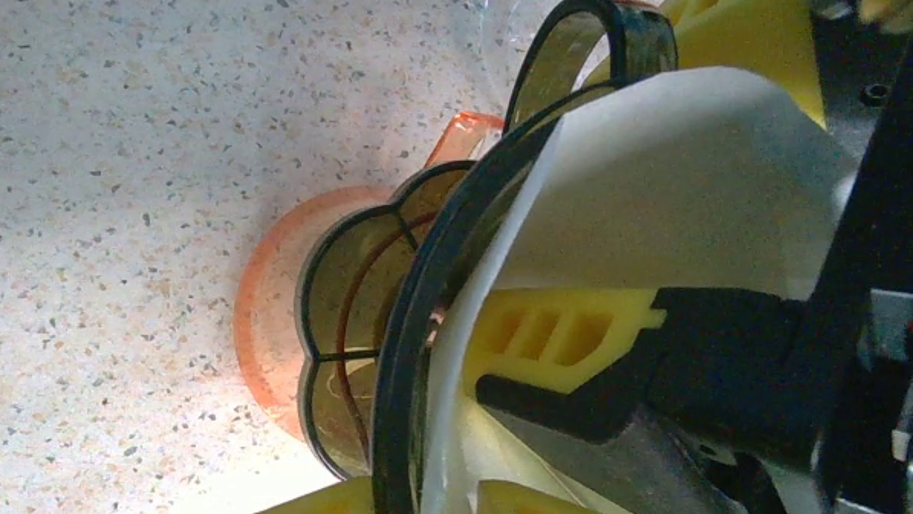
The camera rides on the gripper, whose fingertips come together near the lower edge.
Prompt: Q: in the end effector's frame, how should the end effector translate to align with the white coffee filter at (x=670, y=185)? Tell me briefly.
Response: Adjust 1.6 in right and 1.7 in up.

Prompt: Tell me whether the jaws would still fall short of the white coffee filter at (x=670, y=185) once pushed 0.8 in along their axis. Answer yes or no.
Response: yes

